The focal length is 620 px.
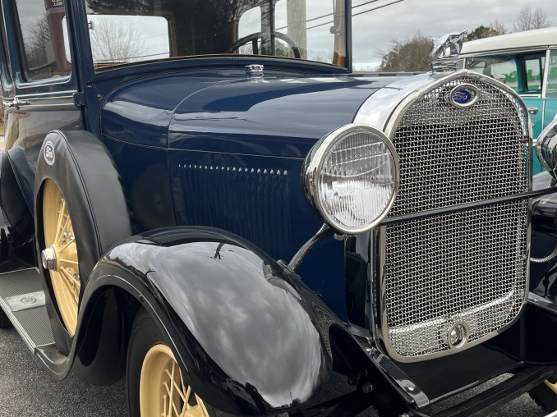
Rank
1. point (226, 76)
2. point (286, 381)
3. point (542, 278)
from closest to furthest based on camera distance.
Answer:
point (286, 381) → point (542, 278) → point (226, 76)

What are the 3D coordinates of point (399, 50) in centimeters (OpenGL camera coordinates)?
(361, 471, -1859)

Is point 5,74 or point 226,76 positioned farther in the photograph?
point 5,74

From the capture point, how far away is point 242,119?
2085 millimetres

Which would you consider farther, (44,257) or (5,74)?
(5,74)

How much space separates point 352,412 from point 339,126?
81 cm

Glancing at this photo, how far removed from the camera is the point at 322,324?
1623mm

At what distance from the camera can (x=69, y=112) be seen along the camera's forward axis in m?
2.77

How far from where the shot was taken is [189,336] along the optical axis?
1.43 meters

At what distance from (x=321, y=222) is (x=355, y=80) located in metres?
0.73

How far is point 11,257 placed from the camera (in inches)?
134

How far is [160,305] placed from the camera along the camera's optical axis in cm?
151

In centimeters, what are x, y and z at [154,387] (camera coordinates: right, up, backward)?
(-37, -53, -182)

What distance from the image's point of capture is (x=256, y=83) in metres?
2.46

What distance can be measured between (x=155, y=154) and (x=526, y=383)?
1.55 m

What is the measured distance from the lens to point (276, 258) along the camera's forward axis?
6.79 feet

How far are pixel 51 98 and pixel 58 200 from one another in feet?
1.85

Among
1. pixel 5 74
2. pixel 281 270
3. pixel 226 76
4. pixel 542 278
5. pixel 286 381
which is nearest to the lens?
pixel 286 381

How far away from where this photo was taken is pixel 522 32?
626 cm

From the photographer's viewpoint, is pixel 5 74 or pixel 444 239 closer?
pixel 444 239

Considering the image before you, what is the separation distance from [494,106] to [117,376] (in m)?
1.49

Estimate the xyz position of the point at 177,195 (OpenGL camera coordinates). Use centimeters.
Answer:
(-39, 5, -237)

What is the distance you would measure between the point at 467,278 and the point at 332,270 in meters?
0.42
